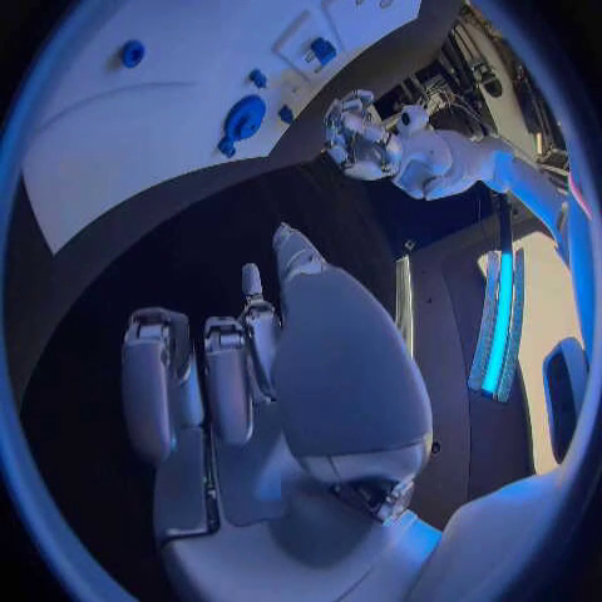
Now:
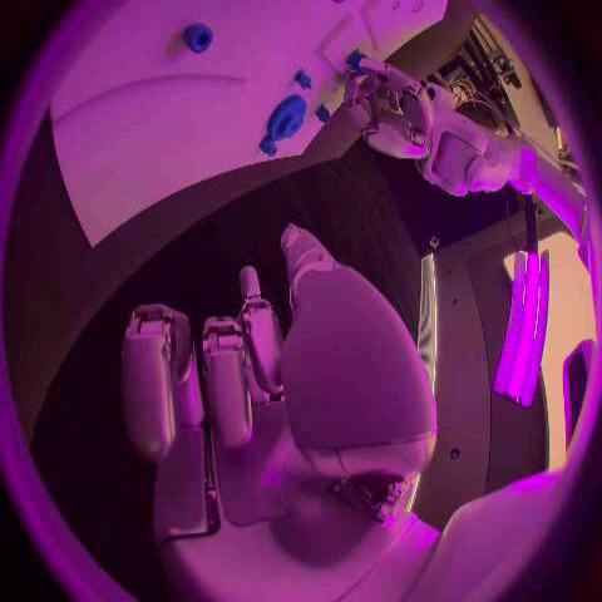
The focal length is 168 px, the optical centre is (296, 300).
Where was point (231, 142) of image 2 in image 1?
[187, 144]
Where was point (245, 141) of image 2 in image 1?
[204, 143]
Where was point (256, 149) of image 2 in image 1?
[214, 150]
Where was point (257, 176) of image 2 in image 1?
[221, 177]
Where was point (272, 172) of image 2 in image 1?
[237, 173]
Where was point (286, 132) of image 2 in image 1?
[244, 132]
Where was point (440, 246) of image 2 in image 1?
[415, 248]
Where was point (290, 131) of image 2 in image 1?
[249, 131]
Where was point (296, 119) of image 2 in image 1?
[254, 120]
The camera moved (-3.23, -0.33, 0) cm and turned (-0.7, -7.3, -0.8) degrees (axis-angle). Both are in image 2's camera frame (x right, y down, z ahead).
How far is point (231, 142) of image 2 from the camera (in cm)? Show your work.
Same point in image 1: (187, 144)
Lens distortion: too large to triangulate
Depth by eye ≈ 15.4 cm
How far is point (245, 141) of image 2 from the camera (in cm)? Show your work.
Same point in image 1: (204, 143)
Lens distortion: too large to triangulate
Depth by eye ≈ 17.0 cm
